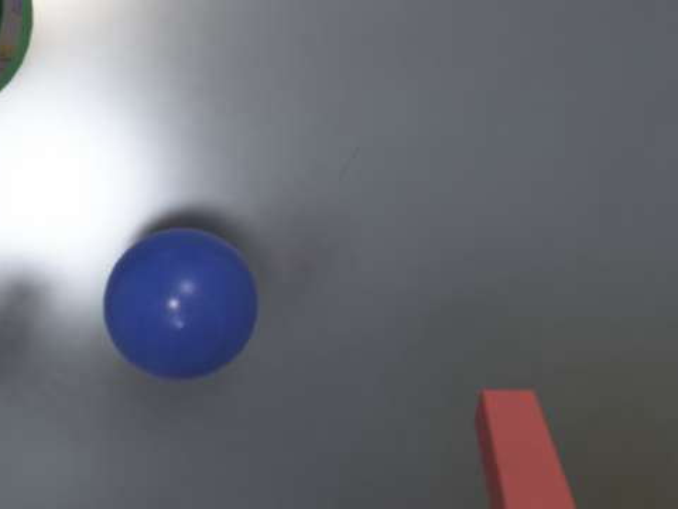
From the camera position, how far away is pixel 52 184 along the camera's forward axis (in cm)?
18.5

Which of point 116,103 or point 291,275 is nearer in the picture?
point 116,103

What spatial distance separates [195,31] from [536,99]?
4.07 inches

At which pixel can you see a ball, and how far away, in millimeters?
[180,304], 161 millimeters

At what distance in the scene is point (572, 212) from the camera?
0.226 m

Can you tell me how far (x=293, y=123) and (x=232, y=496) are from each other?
0.118 m

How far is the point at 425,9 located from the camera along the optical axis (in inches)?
7.84

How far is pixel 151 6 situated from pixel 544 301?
15.0 centimetres

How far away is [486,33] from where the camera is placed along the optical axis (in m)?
0.205

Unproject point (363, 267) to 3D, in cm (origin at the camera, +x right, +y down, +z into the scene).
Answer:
(0.8, 0.4, 21.2)

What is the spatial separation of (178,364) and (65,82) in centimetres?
8.0

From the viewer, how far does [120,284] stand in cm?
16.5

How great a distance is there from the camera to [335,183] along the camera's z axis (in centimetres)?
20.4

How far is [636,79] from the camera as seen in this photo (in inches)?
8.69

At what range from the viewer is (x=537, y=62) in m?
0.211

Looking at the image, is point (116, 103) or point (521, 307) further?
point (521, 307)

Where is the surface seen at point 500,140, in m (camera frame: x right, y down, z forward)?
(0.049, -0.035, 0.214)
